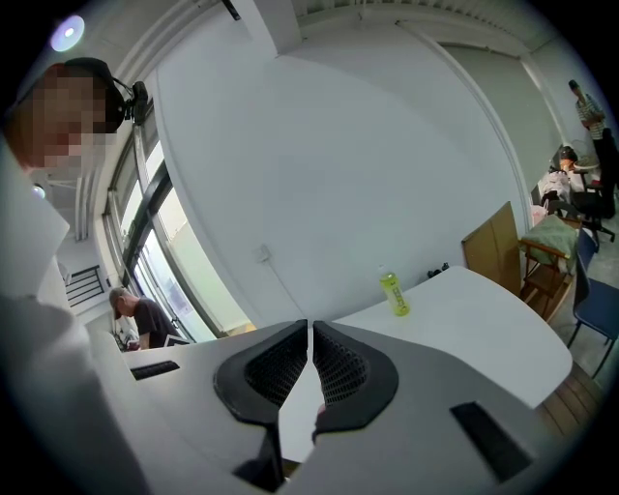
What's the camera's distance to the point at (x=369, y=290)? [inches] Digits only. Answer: 29.4
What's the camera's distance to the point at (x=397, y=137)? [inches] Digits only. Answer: 22.3
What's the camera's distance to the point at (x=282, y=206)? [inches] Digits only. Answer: 28.2
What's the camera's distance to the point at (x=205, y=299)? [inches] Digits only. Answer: 51.1
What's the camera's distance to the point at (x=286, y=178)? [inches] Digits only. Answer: 27.0
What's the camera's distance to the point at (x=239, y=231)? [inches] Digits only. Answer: 30.5
